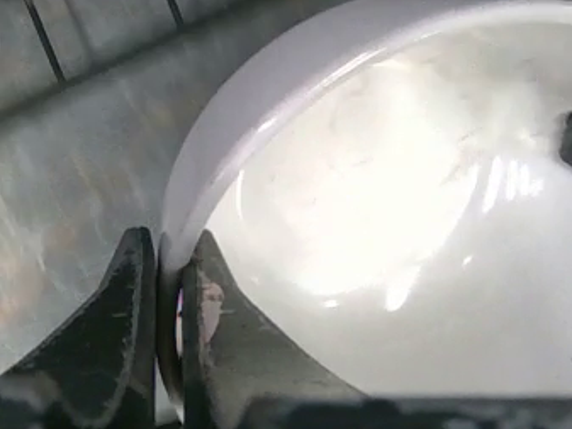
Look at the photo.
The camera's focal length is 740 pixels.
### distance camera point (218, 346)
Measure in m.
around 0.088 meters

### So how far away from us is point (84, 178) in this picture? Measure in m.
around 0.217 meters

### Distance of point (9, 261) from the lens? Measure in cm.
around 21.7 centimeters

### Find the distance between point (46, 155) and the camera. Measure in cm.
around 21.4 centimeters

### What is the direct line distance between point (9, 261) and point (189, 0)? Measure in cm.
around 9.7 centimeters

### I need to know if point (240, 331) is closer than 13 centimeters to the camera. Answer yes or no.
yes

